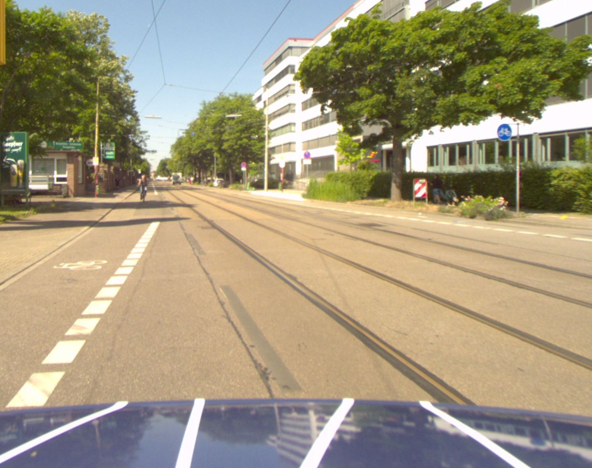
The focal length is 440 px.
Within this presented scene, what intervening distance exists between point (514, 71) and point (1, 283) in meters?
17.5

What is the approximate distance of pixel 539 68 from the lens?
16.9m

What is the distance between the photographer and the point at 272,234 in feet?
41.9

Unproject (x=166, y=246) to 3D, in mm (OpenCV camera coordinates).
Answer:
(-3231, 297, 10394)

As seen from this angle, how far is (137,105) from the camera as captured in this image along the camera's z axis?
6374cm

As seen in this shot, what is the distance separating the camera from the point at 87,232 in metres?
12.5

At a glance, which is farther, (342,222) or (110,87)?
(110,87)

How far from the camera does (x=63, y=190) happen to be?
28176mm

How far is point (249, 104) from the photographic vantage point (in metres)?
59.8

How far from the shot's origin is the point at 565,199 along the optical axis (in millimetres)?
19051

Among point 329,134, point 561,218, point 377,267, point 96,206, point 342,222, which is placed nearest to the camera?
point 377,267

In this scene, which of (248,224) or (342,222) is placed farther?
(342,222)

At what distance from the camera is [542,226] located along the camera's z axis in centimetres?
1565

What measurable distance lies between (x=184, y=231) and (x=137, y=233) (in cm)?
140

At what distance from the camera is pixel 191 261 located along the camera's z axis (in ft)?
28.0

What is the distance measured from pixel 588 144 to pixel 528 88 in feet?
34.8

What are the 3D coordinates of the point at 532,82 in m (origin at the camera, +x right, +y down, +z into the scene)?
(7.28, -4.95, 15.61)

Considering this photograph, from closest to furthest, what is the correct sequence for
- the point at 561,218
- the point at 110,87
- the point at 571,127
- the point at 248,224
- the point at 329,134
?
1. the point at 248,224
2. the point at 561,218
3. the point at 571,127
4. the point at 110,87
5. the point at 329,134

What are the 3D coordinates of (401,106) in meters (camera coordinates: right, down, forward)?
(4.38, -5.73, 20.39)

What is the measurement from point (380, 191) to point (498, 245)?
20.4 m

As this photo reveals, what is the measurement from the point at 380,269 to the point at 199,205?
56.4 ft

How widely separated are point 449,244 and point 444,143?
28713mm

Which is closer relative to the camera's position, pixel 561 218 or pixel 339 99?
pixel 561 218
